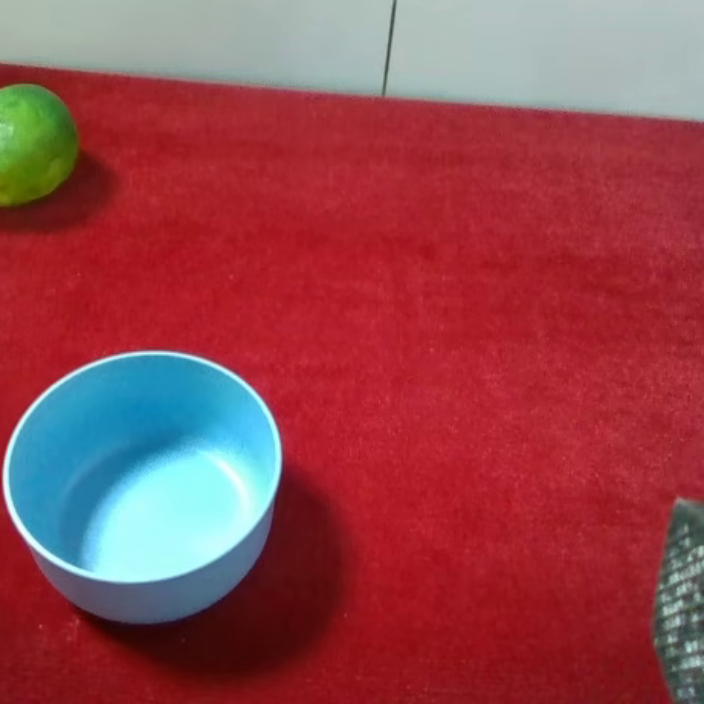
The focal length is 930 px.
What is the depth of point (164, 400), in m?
0.44
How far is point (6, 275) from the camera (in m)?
0.54
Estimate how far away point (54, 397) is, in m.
0.41
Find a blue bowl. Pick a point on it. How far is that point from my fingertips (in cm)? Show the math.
Where the fingertips would meet: pixel (299, 569), depth ≈ 12.0 cm
Blue bowl: pixel (34, 445), depth ≈ 40.4 cm
Ahead = object depth - fingertip depth = 40.4 - 12.0 = 28.4 cm
Right of the fingertips ≈ -10.9 cm
Down from the fingertips ≈ 1.6 cm
Total distance = √(ahead² + right² + down²) = √(28.4² + (-10.9)² + 1.6²) = 30.5 cm
